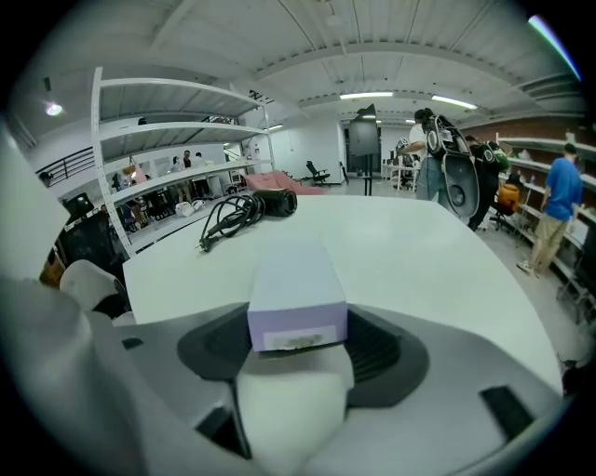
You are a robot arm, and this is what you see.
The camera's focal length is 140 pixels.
In this picture, how far from the camera is the spot at column 252, row 156?
Answer:
Approx. 177.3cm.
Is it the spot at column 333, row 303 or the spot at column 226, row 137 that's closer to the camera?
Answer:
The spot at column 333, row 303.
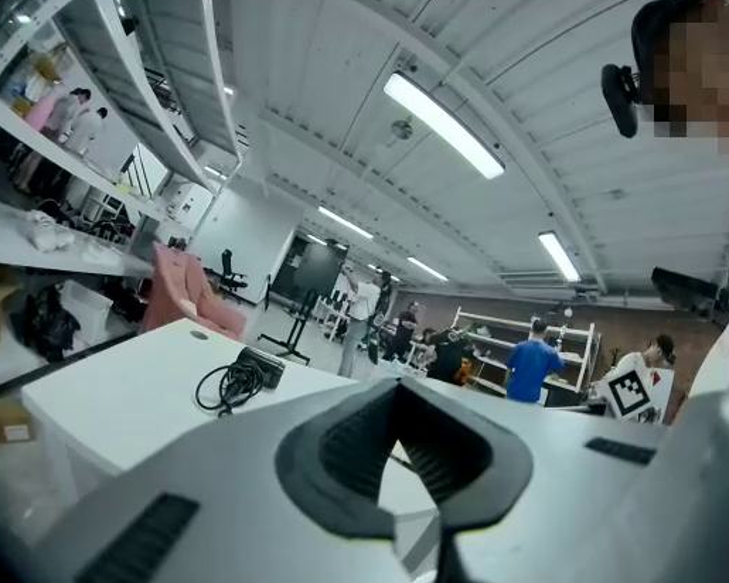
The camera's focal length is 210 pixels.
In this picture, how far from the camera is the ceiling tubes seen at column 443, row 125?
Answer:
Approx. 124.9cm.
Is it the spot at column 442, row 98 or the spot at column 504, row 261 that's closer to the camera?
Answer:
The spot at column 442, row 98.
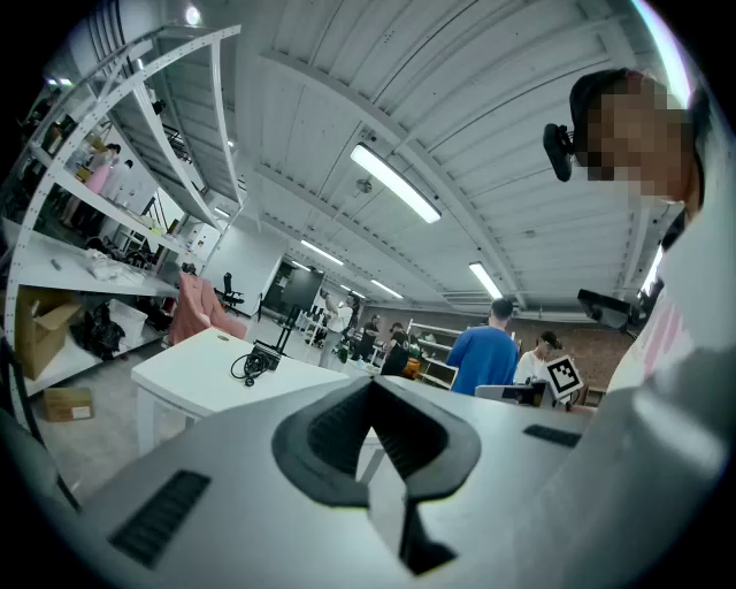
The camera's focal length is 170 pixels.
In this picture, how far from the camera is the adapter seen at column 257, row 361?
Answer:
Approx. 51.5cm.
Is it the spot at column 468, row 229 or the spot at column 232, row 291 that's closer to the camera?
Answer:
The spot at column 468, row 229.
